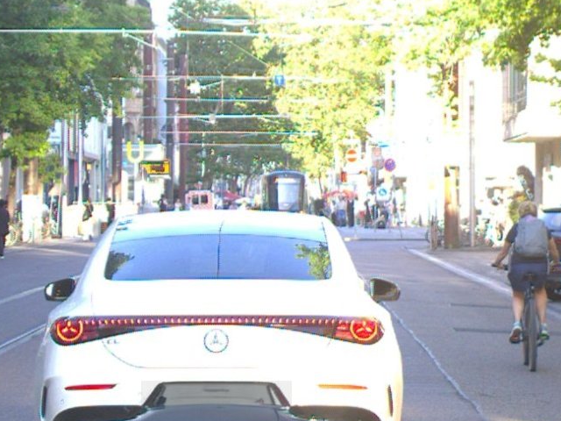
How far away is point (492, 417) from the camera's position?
70.5 ft

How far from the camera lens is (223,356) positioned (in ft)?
45.4

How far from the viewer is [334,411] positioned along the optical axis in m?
13.8

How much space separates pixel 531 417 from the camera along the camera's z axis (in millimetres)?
21613

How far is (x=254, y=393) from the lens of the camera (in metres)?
13.8

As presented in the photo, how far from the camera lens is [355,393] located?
13845mm

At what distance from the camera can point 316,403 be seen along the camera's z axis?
544 inches

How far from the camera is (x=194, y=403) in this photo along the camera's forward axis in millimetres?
13816
